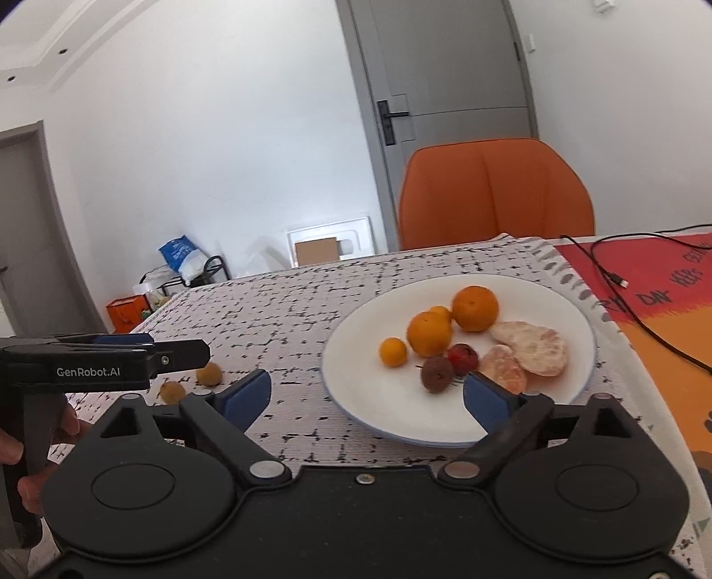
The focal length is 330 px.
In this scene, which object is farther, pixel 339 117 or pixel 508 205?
pixel 339 117

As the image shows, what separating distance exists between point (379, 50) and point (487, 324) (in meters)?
1.627

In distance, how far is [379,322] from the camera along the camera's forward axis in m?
0.304

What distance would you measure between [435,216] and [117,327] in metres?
2.625

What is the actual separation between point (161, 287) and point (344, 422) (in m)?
2.190

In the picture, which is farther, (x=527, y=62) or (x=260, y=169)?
(x=260, y=169)

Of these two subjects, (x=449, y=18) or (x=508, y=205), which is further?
(x=449, y=18)

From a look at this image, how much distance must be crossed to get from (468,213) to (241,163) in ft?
4.739

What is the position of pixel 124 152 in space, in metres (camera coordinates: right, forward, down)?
(-1.654, 1.685, -0.977)

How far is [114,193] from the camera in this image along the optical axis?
1.819 metres

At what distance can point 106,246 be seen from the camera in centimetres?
201.4

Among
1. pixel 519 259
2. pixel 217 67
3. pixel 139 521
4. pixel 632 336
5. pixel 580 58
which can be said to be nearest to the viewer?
pixel 139 521

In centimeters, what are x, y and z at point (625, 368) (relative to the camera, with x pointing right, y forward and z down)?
(20.1, 19.5, 5.7)

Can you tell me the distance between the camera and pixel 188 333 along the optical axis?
1.378 feet

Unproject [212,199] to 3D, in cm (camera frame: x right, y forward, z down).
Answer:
(-92.0, 179.7, -56.9)

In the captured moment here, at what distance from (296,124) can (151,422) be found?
178.4cm

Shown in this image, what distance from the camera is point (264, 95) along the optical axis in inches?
59.21

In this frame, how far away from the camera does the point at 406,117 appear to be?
147.9cm

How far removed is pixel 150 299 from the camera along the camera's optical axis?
193.1 cm

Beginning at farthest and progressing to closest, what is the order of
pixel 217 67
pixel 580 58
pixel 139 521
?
pixel 217 67 > pixel 580 58 > pixel 139 521

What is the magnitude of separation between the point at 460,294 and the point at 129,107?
2.439 meters

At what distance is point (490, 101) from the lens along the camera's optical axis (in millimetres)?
1377

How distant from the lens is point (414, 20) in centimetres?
123.1
